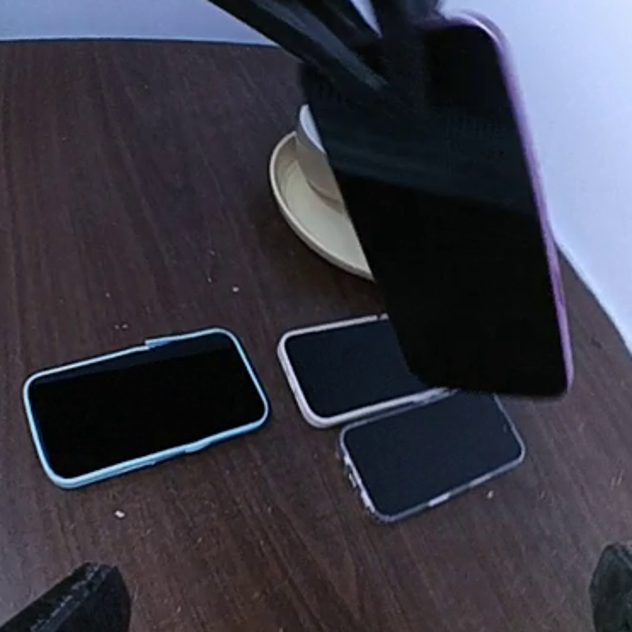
Input: Suppose the purple phone doesn't move. Would the phone case at column 125, row 467 have to travel farther from the camera or closer to the camera to reach it?
Output: closer
Input: left or right: which way does the phone case at column 125, row 467 go to reach the purple phone?
Output: right
Input: Can you tell me whether the gripper should move up or down in the image to get closer to the purple phone?
Output: up
Input: Against the purple phone, is the phone case at column 125, row 467 down or up in the picture?
Output: down
